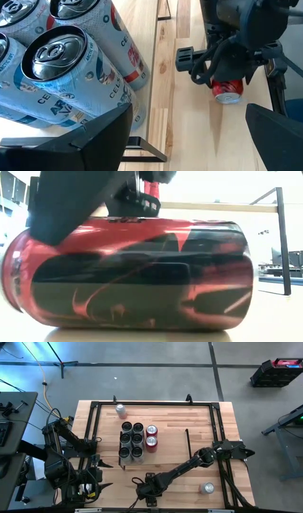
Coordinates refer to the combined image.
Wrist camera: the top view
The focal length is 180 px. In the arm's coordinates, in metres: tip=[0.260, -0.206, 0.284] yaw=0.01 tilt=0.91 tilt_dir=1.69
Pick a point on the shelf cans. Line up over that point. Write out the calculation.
Shelf cans: pixel (55, 62)
Spot straight below the gripper: (201, 168)
Error right in the picture: about -0.100 m
Error up in the picture: about 0.041 m
Picture right, in the arm's axes = (cos(yaw), sin(yaw)) = (cos(0.01), sin(0.01)) = (1.000, 0.010)
Picture up, in the arm's axes = (-sin(yaw), cos(yaw)) = (-0.010, 1.000)
Move = error right * picture right + error up * picture up = -0.100 * (1.000, 0.010) + 0.041 * (-0.010, 1.000) = (-0.100, 0.040) m
Target = tip + move = (0.260, -0.206) + (-0.100, 0.040) = (0.160, -0.166) m
Distance to move = sqrt((-0.100)^2 + 0.040^2) = 0.108 m
Already lined up (within 0.02 m)? 0.108 >= 0.02, so no
